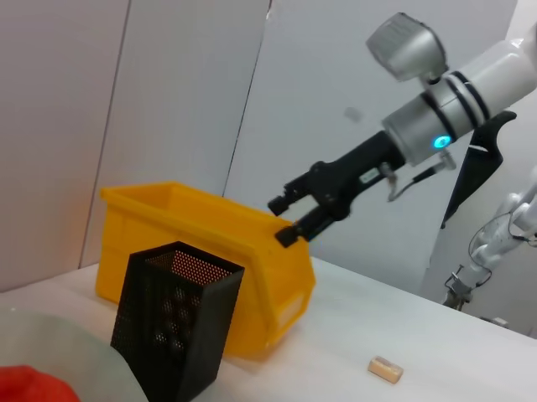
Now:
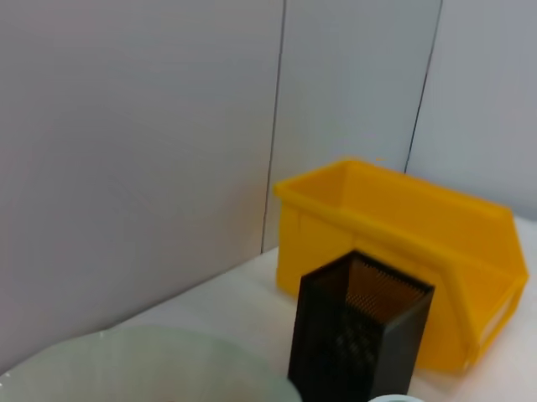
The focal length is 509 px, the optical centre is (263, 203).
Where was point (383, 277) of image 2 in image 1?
[202, 263]
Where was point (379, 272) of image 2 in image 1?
[199, 259]
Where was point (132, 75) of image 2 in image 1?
out of view
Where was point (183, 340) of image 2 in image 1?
[2, 317]
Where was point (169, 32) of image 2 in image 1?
[13, 26]
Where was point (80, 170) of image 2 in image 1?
out of view
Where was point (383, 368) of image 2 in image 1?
[200, 332]
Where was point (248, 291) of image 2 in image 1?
[65, 298]
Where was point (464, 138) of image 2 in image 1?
[267, 187]
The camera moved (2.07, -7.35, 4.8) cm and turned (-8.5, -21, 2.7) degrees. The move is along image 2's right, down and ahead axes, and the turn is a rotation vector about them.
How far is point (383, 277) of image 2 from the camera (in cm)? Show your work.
In image 1: (202, 263)
Lens distortion: small
Without the rotation = (202, 263) rotated by (8.5, 21, -2.7) degrees = (393, 185)
Parallax in y = 185 - 277 = -92 px
Pixels from centre = 185 - 203 = -18 px
Depth = (focal length * move down - pixels from centre * move ahead) / parallax = (509 * (-7.35) - (-18) * 4.8) / (-92) = (-3741.15 - (-86.4)) / (-92) = -3654.75 / (-92) = 39.7 cm
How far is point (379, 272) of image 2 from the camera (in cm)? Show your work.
In image 1: (199, 259)
Lens distortion: small
Without the rotation = (199, 259) rotated by (8.5, 21, -2.7) degrees = (389, 181)
Parallax in y = 181 - 272 = -91 px
Pixels from centre = 181 - 203 = -22 px
Depth = (focal length * move down - pixels from centre * move ahead) / parallax = (509 * (-7.35) - (-22) * 4.8) / (-91) = (-3741.15 - (-105.6)) / (-91) = -3635.55 / (-91) = 40.0 cm
